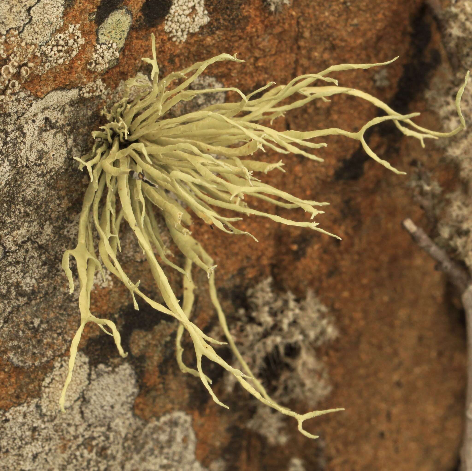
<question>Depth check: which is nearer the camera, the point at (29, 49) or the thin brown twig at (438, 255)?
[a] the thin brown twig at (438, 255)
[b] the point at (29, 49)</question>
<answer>[b]</answer>
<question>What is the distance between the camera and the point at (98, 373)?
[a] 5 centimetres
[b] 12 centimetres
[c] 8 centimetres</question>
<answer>[b]</answer>
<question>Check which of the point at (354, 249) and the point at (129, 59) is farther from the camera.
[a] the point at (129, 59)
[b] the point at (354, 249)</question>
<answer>[b]</answer>
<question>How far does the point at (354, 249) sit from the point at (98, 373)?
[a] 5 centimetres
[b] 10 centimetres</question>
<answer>[a]</answer>
